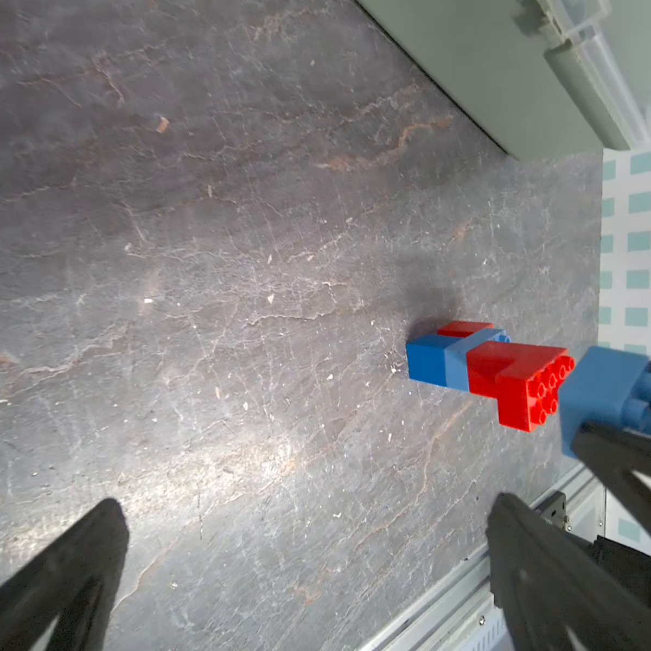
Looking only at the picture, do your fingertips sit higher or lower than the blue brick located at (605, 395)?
lower
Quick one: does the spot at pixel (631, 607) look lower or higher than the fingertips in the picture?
lower
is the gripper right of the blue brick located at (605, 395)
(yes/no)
no
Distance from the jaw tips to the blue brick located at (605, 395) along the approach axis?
1.8 in
